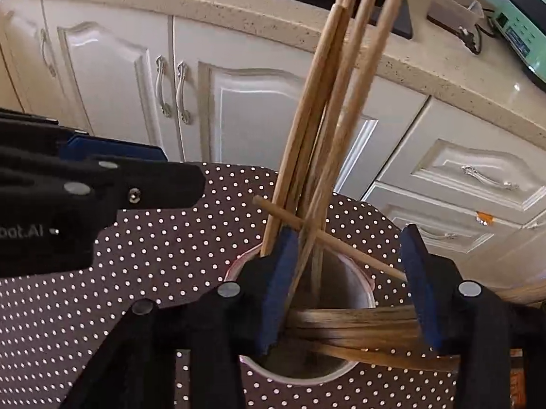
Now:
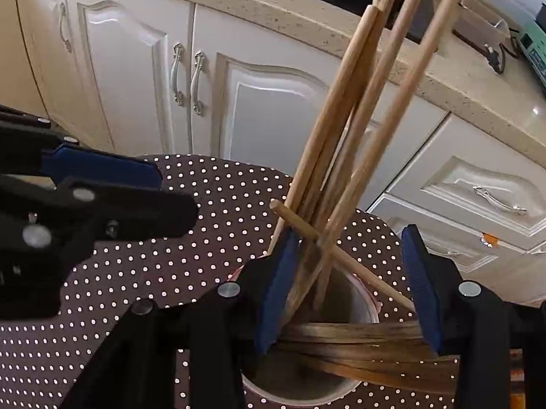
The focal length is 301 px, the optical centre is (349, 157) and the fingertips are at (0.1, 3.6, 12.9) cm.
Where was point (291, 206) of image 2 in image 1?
[278, 200]
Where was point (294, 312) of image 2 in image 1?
[292, 295]
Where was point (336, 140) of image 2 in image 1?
[314, 133]
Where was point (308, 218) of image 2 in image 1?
[295, 209]
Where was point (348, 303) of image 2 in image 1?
[343, 282]
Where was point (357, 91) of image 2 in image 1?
[329, 83]
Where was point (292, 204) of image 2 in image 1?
[279, 198]
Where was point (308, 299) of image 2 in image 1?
[304, 281]
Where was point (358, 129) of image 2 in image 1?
[331, 119]
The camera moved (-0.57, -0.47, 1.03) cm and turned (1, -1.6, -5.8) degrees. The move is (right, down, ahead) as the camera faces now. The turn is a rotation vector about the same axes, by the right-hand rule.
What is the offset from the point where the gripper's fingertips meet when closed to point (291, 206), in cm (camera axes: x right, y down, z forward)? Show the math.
In image 1: (278, 200)
Lens distortion: small
Corrected for the turn = (278, 200) rotated by (-1, 1.6, 5.8) degrees = (282, 198)
Disparity in x = 282 - 291 = -9 px, too small to triangulate
Depth ≈ 11.9 cm
Right of the camera = (x - centre x) * depth / focal length = (291 - 349) * 11.9 / 301 = -2.3 cm
Down from the camera = (y - centre y) * depth / focal length = (206 - 157) * 11.9 / 301 = 1.9 cm
Offset = (right, down, depth) - fingertips = (-2.3, 1.9, 11.9) - (0.1, 3.6, 12.9) = (-2.4, -1.7, -1.0) cm
If I closed now, would that point be between the fingertips? no
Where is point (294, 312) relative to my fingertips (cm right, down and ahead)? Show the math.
In image 1: (292, 295)
Lens distortion: too large to triangulate
Depth ≈ 13.9 cm
Right of the camera ≈ -2.9 cm
Down from the camera ≈ 8.0 cm
Offset = (right, down, depth) - fingertips = (-2.9, 8.0, 13.9) - (0.1, 3.6, 12.9) = (-3.0, 4.4, 1.0) cm
If I closed now, would that point be between the fingertips? no
